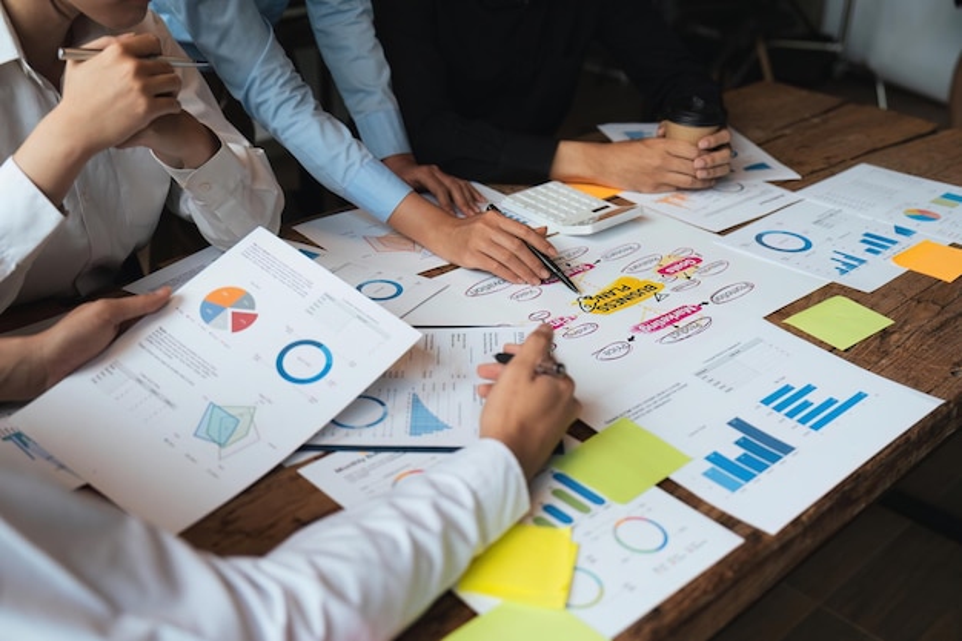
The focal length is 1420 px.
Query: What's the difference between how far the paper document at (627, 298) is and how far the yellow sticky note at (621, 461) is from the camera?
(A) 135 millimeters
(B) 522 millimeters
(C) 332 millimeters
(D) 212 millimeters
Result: (D)
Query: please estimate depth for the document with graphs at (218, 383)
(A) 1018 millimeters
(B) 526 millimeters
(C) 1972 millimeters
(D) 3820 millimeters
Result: (A)
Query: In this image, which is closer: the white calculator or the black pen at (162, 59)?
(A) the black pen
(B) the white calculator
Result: (A)
